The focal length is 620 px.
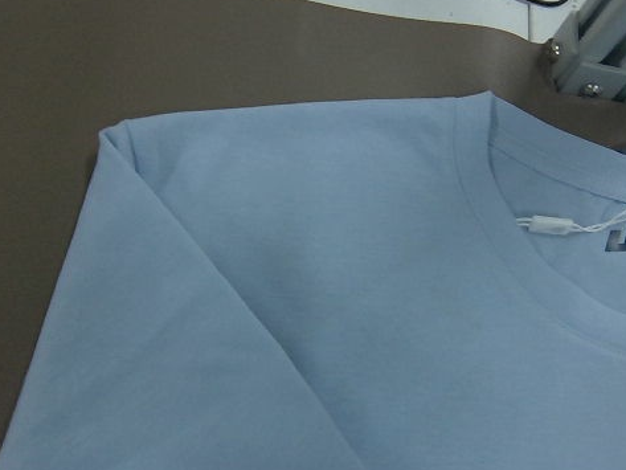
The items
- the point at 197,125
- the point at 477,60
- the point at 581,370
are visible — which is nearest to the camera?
the point at 581,370

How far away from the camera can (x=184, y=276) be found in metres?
0.25

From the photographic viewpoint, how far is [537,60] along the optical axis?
0.31 m

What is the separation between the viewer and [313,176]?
27.3cm

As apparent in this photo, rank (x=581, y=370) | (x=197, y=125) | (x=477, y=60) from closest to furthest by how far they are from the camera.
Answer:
(x=581, y=370) < (x=197, y=125) < (x=477, y=60)

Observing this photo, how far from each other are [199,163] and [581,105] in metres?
0.19

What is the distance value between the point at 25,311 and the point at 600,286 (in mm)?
238

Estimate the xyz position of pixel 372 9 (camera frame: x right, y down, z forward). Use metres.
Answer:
(0.044, -0.165, 0.453)

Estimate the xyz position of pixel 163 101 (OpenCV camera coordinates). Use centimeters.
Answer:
(-6.6, -5.9, 28.0)

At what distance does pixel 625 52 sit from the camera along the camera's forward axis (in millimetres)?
272

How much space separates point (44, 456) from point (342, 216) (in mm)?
145

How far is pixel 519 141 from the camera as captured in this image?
0.29 metres

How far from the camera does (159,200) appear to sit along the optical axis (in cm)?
26.1

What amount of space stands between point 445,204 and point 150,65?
0.15m

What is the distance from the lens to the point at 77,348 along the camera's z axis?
0.770ft

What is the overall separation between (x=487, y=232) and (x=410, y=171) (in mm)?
44

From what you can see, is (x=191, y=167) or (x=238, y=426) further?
(x=191, y=167)

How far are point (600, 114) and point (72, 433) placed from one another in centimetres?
27.4

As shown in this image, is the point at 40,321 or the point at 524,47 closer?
the point at 40,321

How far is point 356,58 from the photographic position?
0.984 feet

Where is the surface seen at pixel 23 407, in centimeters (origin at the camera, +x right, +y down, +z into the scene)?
(-10.4, 6.2, 22.5)

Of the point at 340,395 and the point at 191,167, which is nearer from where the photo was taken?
the point at 340,395

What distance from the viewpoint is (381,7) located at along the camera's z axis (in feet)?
1.49
